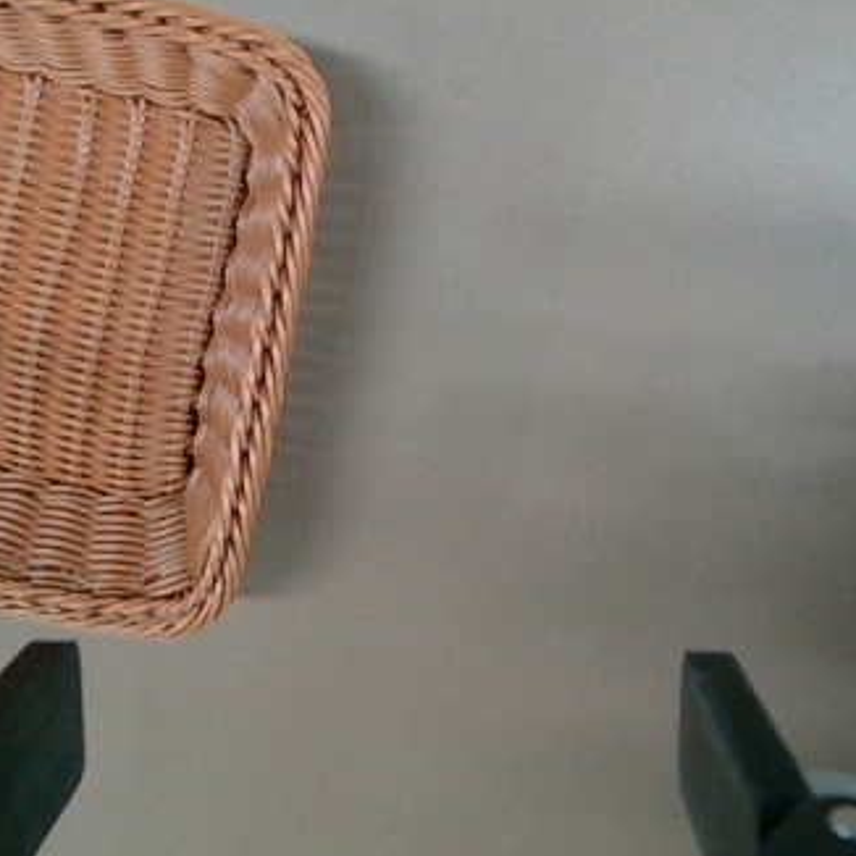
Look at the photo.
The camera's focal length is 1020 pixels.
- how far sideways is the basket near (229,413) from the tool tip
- 8.0 centimeters to the left.
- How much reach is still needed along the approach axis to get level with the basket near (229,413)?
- 25.9 centimeters.
